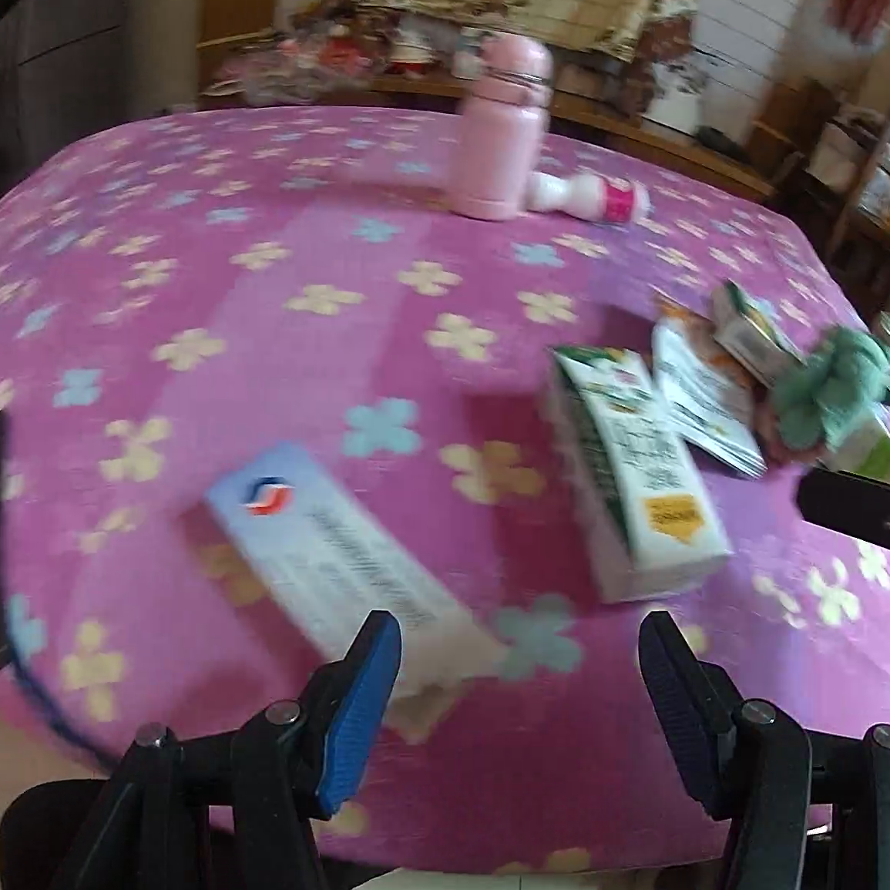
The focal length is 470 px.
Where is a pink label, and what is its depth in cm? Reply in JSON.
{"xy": [617, 201], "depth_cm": 37.3}
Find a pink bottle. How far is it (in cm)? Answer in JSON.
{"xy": [506, 136], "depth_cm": 29.0}
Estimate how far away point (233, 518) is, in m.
0.156
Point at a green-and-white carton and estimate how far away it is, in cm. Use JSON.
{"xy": [633, 471], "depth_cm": 18.4}
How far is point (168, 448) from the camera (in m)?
0.184
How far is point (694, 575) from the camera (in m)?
0.184
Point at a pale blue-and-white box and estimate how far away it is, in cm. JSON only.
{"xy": [333, 556], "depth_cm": 15.9}
